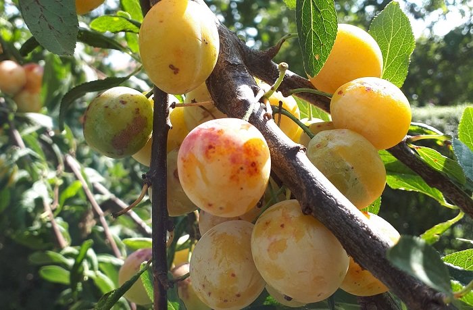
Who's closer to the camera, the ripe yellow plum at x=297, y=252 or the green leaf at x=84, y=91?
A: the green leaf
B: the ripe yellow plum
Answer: B
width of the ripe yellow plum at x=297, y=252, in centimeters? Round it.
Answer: 3 cm.
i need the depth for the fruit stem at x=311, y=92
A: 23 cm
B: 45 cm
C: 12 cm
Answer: A
